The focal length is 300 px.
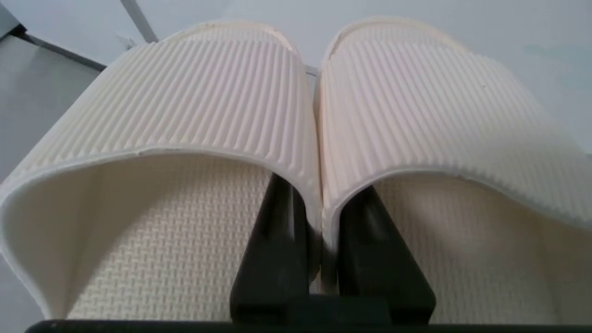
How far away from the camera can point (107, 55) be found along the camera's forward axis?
104.9 centimetres

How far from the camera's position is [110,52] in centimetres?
102.1
